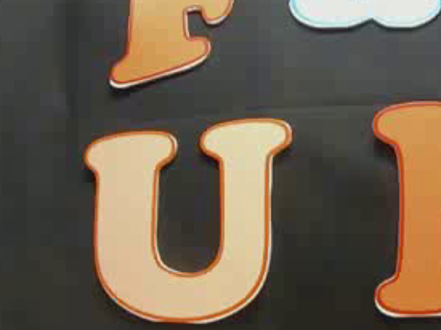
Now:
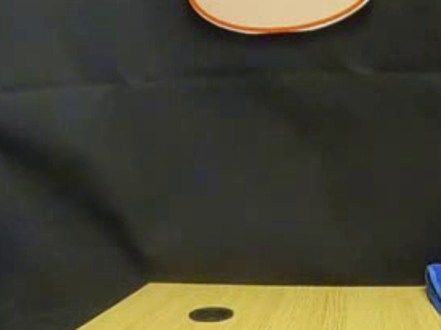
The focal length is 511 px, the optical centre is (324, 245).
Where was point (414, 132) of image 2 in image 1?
out of view
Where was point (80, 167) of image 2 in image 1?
out of view
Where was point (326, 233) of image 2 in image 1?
out of view
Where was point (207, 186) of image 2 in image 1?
out of view
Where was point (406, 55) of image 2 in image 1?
out of view
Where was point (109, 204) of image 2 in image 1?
out of view
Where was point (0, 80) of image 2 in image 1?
out of view
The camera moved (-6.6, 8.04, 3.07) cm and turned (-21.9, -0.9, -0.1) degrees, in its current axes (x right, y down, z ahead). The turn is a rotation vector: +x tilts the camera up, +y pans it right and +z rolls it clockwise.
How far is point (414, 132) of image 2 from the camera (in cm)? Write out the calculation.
Same point in image 1: out of view, so can't triangulate
Depth ≈ 31.8 cm
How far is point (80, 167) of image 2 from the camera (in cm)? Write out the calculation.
Same point in image 1: out of view, so can't triangulate
Depth ≈ 32.9 cm
